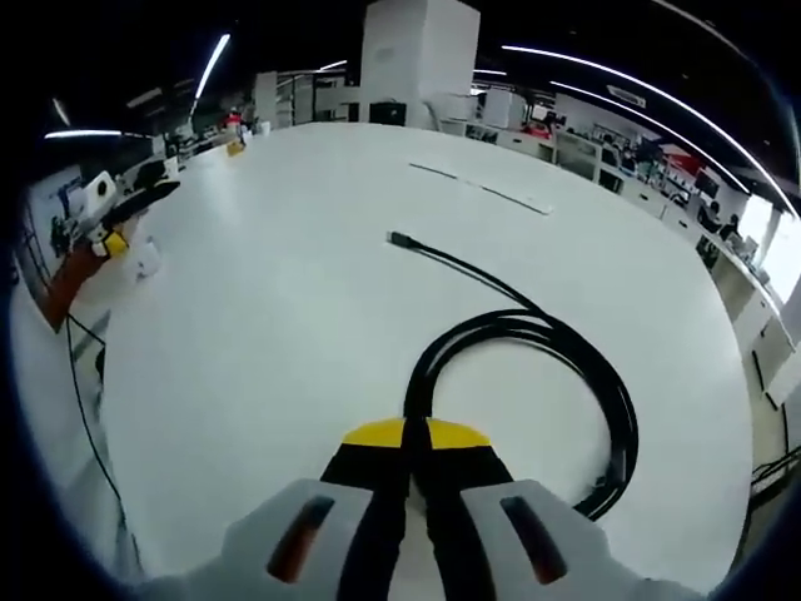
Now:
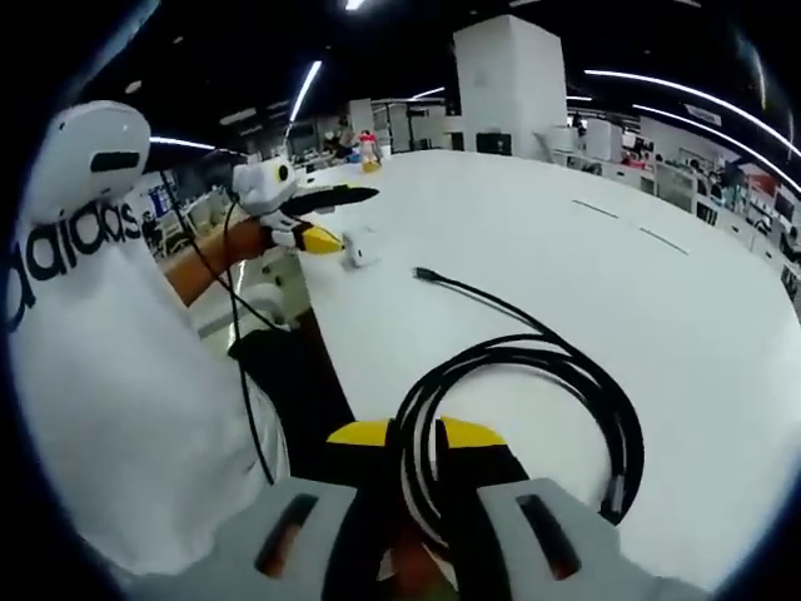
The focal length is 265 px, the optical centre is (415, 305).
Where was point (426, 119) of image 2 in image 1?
[331, 90]
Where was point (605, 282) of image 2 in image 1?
[368, 263]
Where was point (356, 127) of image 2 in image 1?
[258, 101]
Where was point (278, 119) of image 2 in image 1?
[184, 97]
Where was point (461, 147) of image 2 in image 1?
[356, 117]
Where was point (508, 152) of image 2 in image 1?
[402, 121]
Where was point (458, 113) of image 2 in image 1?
[357, 84]
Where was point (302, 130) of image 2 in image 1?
[207, 107]
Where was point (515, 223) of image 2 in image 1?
[311, 199]
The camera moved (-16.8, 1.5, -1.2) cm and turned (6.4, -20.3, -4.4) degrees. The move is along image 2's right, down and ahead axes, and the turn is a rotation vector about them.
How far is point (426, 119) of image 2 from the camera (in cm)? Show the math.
Match in image 1: (331, 90)
Lens distortion: too large to triangulate
Depth ≈ 566.8 cm
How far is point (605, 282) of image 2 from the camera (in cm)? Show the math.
Match in image 1: (368, 263)
Lens distortion: too large to triangulate
Depth ≈ 23.7 cm
